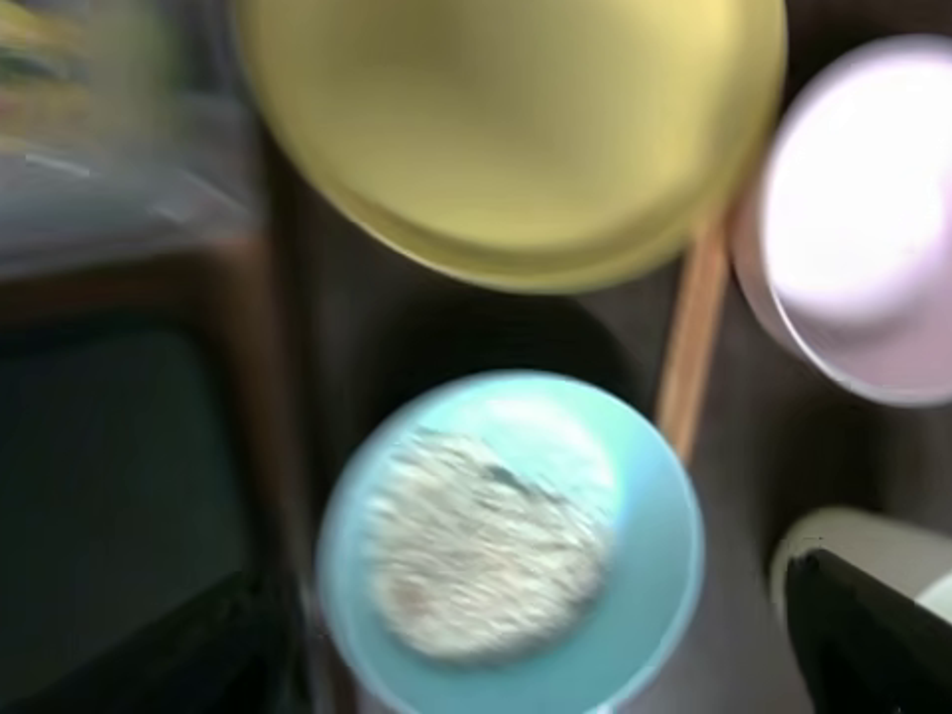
Q1. In gripper coordinates, how is the light blue bowl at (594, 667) offset from the fingertips?
[a] 2.1 cm right / 13.1 cm up / 9.0 cm forward
[b] 2.1 cm left / 13.1 cm down / 9.0 cm forward
[c] 2.1 cm left / 13.1 cm up / 9.0 cm forward
[d] 2.1 cm right / 13.1 cm down / 9.0 cm forward
A1. d

